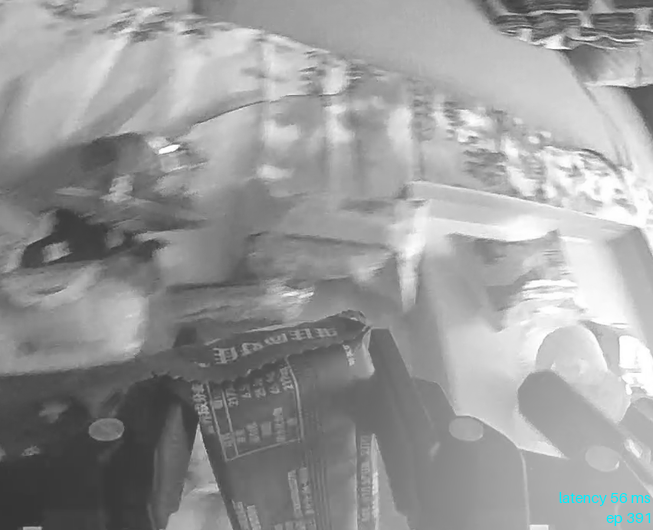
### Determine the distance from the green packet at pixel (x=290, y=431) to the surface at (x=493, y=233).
roughly 27.4 centimetres

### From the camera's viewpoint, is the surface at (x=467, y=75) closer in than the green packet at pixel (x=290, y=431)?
No.

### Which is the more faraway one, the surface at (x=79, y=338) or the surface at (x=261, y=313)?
The surface at (x=261, y=313) sits farther back.

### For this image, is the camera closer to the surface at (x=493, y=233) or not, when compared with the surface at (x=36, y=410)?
No.

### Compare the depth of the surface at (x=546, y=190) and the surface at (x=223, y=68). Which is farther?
My answer is the surface at (x=546, y=190).

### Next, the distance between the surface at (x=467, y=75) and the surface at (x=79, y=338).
The distance is about 44.6 centimetres.

